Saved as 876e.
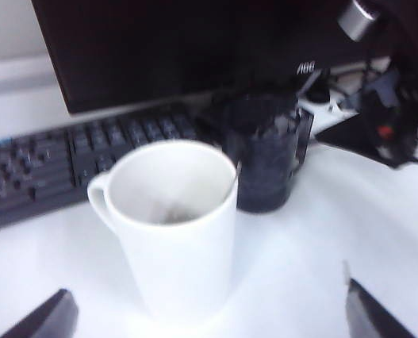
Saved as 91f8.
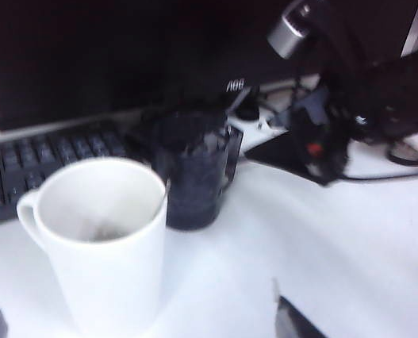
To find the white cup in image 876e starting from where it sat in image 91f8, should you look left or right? Right
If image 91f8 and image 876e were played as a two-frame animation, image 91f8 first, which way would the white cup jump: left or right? Right
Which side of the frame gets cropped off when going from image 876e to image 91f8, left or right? Left
